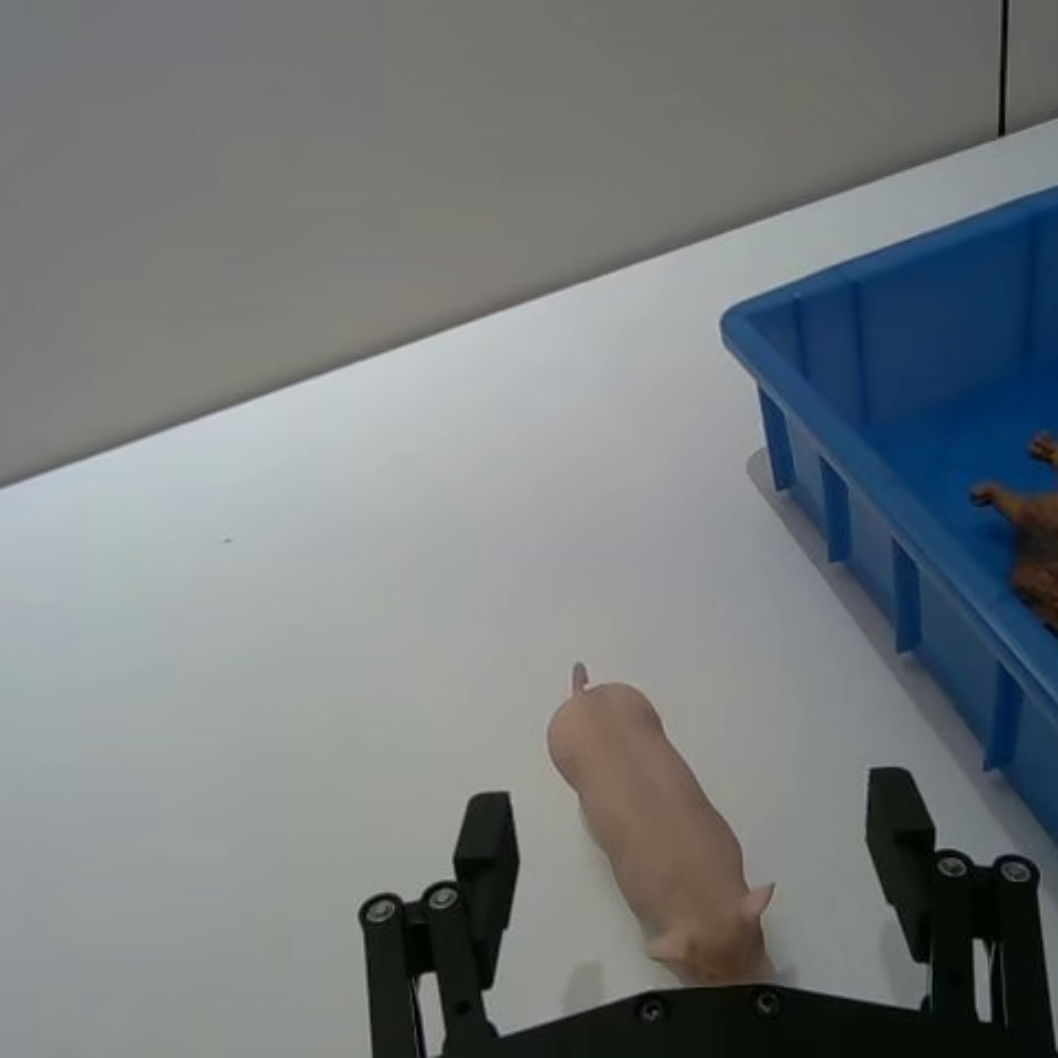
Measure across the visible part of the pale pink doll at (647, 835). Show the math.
Real size ≈ 2.4 cm
Edge pixels: (609, 861), (706, 797)
Apparent size = sqrt((706 - 609)^2 + (861 - 797)^2) = 116 px
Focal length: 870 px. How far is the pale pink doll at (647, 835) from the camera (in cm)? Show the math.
Depth = focal length * real size / apparent size = 870 * 2.4 / 116 = 18.0 cm
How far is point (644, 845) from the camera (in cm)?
17.4
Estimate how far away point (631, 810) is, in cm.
17.8
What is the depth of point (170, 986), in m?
0.231
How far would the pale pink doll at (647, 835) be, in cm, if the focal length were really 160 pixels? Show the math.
Depth = focal length * real size / apparent size = 160 * 2.4 / 116 = 3.3 cm
